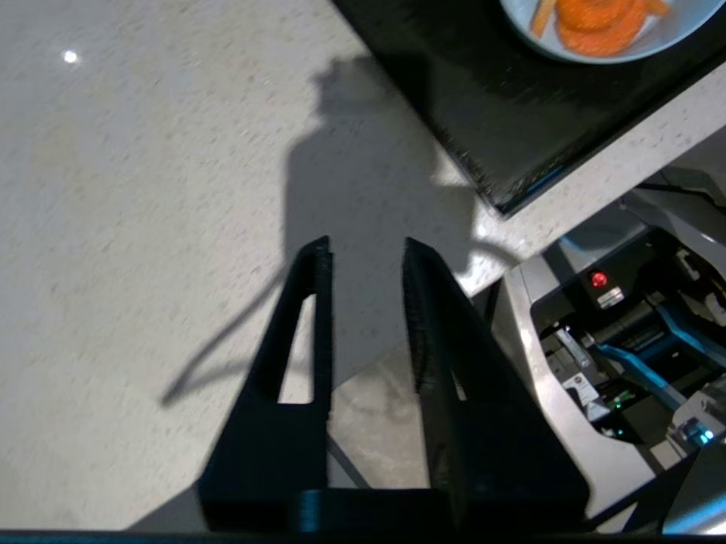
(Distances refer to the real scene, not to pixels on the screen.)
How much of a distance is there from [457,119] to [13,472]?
471 millimetres

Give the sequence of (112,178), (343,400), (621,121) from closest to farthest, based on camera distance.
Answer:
1. (621,121)
2. (112,178)
3. (343,400)

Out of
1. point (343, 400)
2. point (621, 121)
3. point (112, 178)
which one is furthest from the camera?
point (343, 400)

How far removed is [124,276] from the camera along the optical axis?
0.372 meters

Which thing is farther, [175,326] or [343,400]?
[343,400]

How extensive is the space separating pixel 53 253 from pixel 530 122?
1.203 feet

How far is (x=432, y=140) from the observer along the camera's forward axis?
1.111 ft

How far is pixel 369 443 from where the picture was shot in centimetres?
126.4

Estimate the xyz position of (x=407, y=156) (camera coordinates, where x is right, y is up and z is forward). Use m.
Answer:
(0.030, 0.079, 0.342)

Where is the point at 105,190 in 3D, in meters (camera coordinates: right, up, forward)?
(-0.198, 0.063, 0.363)

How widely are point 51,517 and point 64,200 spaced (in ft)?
0.926

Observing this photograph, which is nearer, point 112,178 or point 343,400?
point 112,178

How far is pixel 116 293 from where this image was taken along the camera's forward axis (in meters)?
0.374

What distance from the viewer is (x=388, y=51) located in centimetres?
32.8

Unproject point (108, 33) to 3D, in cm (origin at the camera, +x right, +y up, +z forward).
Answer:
(-18.6, 17.5, 34.6)

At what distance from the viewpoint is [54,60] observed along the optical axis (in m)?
0.351

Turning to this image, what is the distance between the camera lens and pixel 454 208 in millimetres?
344

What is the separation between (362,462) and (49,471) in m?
0.966

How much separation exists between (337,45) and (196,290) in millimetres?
204

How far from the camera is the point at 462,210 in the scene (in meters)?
0.343

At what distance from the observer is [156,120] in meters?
0.352

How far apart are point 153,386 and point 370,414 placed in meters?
0.928

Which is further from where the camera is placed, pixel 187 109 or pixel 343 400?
pixel 343 400
